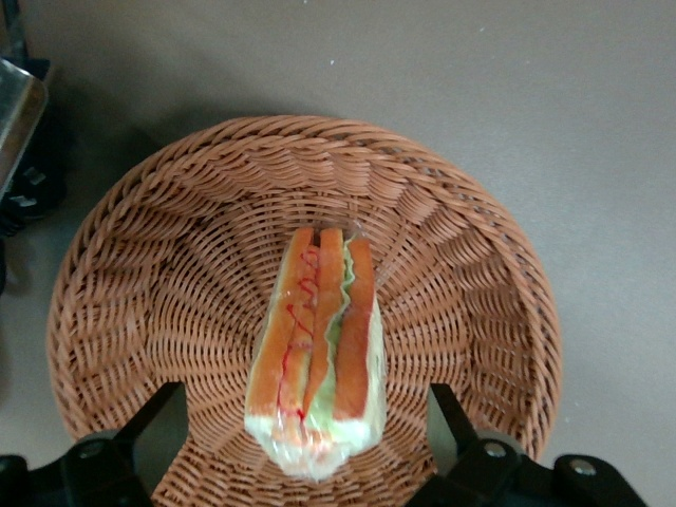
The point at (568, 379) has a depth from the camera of 29 centimetres.
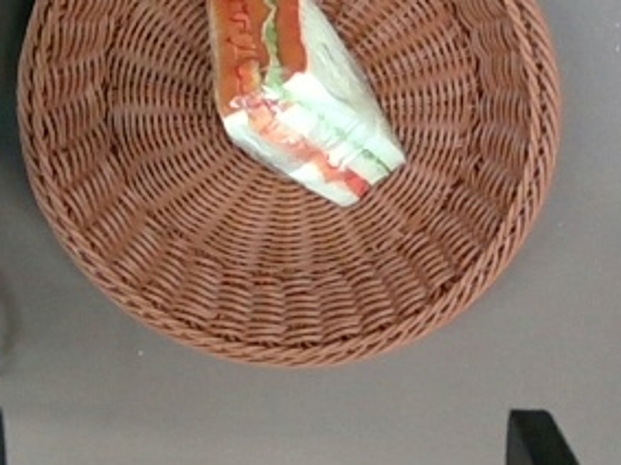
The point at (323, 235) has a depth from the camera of 53 centimetres.
